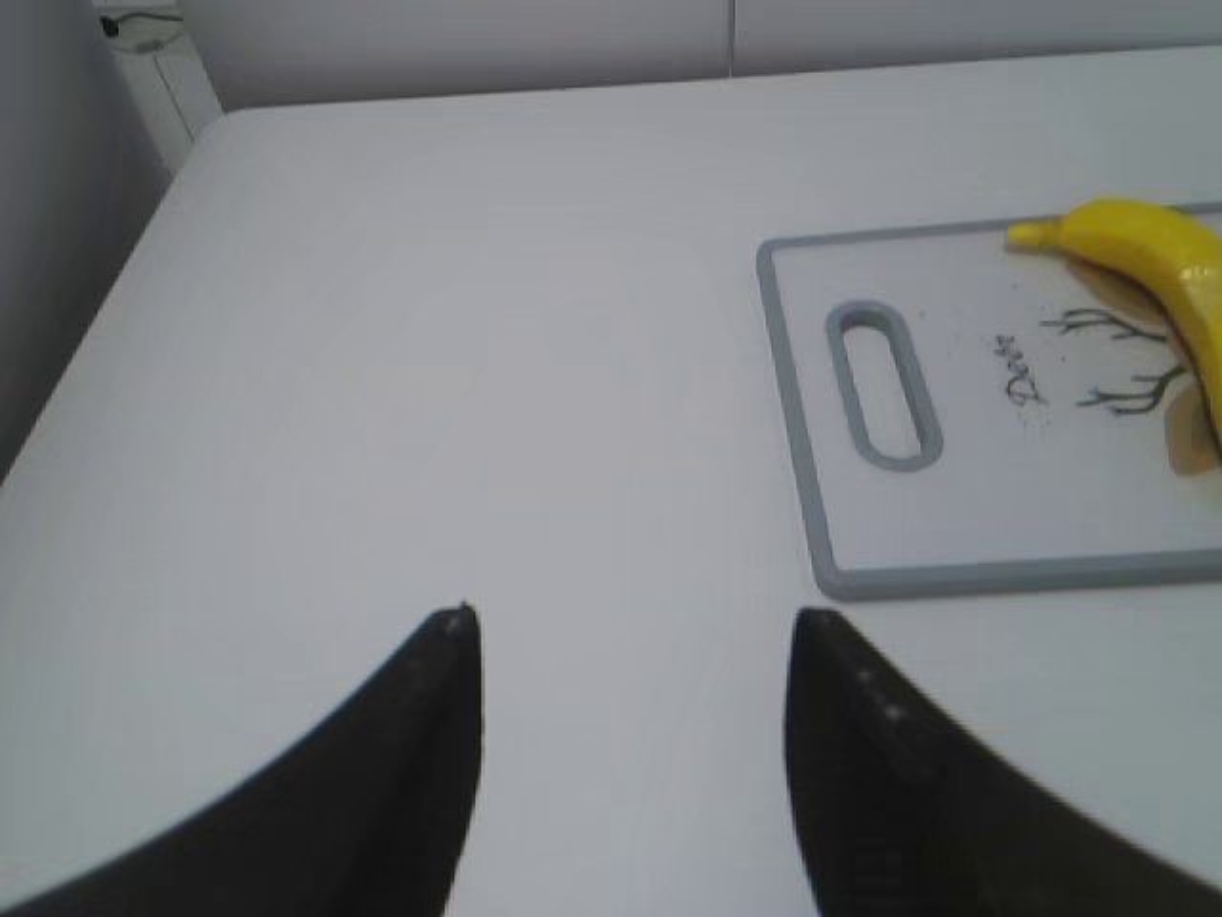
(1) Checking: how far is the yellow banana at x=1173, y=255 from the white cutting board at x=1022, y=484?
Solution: My estimate is 14.7 cm.
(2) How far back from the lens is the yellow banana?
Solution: I'd estimate 45.3 cm.
